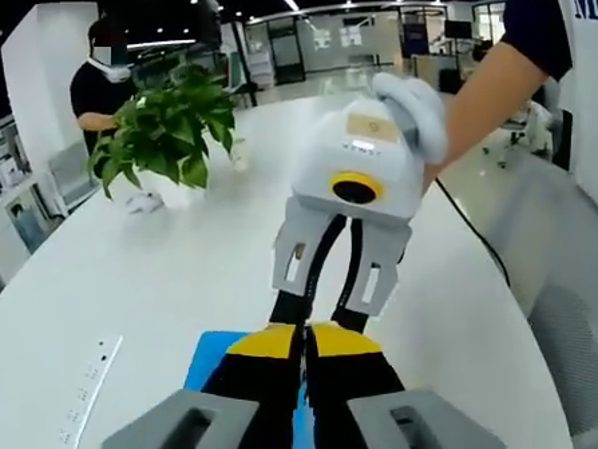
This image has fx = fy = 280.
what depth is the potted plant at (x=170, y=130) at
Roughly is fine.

50 cm

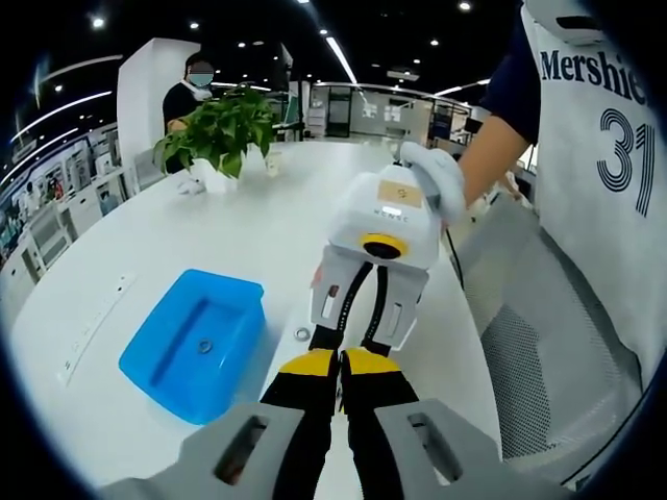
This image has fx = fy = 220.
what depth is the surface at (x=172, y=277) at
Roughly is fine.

30 cm

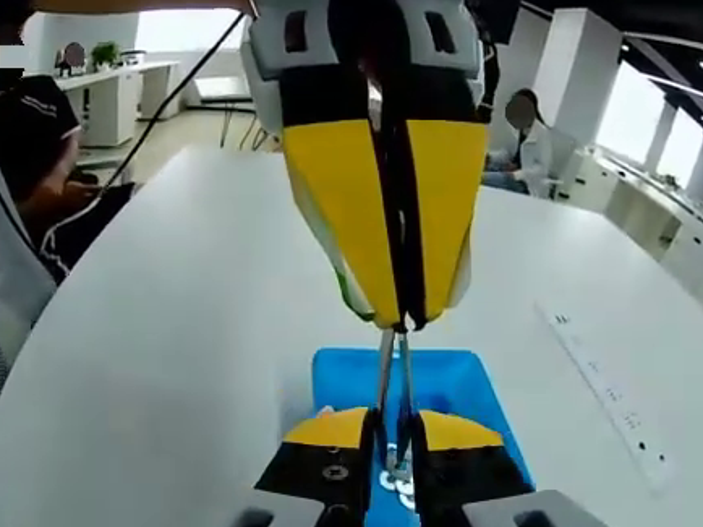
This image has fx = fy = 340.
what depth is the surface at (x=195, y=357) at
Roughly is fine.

26 cm

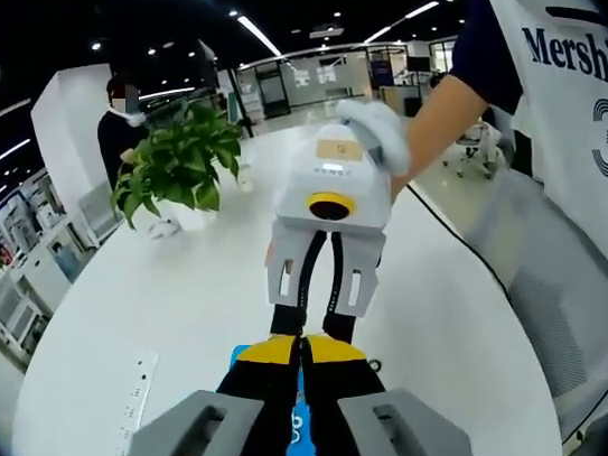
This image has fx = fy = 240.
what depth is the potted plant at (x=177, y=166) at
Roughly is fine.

47 cm

